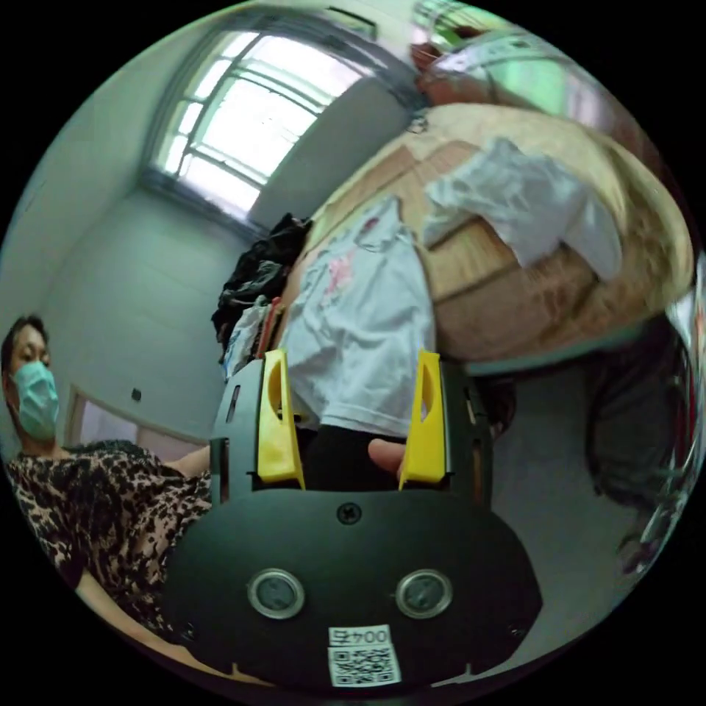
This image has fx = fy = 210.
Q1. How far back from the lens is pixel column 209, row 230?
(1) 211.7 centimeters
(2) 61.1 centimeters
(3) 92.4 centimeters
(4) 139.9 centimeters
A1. 1

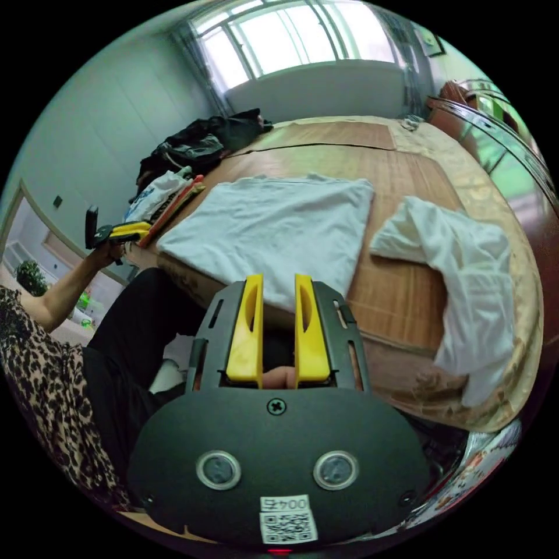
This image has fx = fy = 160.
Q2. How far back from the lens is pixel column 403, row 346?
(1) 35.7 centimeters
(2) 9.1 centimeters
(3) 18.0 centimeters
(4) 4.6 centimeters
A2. 3

